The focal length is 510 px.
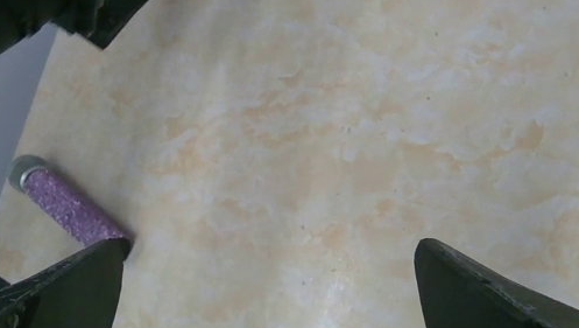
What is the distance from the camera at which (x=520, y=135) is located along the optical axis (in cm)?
34.3

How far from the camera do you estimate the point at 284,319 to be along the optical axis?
1.327ft

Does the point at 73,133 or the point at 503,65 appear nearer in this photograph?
the point at 503,65

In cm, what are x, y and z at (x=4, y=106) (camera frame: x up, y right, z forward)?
(8.7, -43.6, 75.9)

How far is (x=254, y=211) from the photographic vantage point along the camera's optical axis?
0.451 m

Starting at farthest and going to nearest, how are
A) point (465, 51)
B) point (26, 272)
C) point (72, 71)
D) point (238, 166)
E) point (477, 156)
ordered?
1. point (72, 71)
2. point (26, 272)
3. point (238, 166)
4. point (465, 51)
5. point (477, 156)

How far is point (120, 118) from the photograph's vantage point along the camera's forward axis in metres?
0.602

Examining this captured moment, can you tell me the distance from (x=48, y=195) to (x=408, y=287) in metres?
0.425

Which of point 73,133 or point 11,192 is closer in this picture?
point 73,133

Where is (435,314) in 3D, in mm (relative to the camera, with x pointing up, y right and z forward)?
(-39, 38, 129)

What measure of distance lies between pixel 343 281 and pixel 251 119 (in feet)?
0.597

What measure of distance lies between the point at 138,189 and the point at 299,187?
0.692ft

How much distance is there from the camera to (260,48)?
0.503 m

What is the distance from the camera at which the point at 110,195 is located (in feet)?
1.879

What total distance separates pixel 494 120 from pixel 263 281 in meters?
0.222

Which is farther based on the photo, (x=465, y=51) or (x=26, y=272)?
(x=26, y=272)

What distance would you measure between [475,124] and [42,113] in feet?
1.958

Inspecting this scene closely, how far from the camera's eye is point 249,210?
45.5 cm

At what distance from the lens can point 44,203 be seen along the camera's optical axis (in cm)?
57.3

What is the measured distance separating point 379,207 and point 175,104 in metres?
0.273

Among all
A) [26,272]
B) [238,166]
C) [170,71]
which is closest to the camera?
[238,166]

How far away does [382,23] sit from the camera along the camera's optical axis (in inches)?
16.95

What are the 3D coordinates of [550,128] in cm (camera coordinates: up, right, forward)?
(2.3, 17.2, 33.4)
